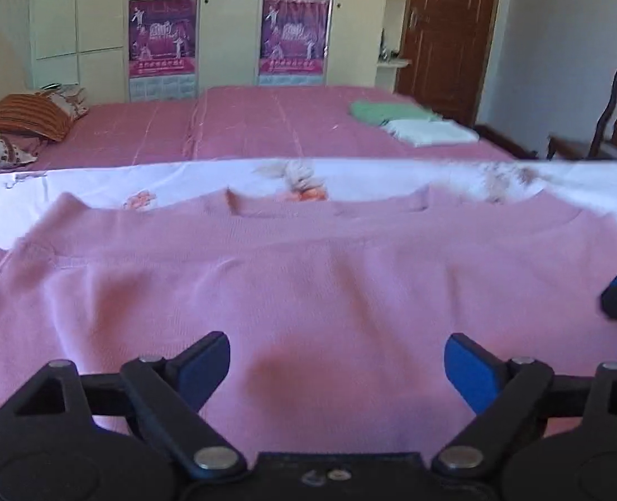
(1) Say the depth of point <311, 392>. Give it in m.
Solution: 0.174 m.
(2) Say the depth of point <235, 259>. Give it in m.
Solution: 0.250 m.
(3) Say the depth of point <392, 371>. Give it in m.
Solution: 0.185 m.
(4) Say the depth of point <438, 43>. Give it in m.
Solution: 2.768 m.
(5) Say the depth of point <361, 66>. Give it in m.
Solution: 2.340 m.
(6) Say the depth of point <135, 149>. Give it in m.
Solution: 1.201 m.
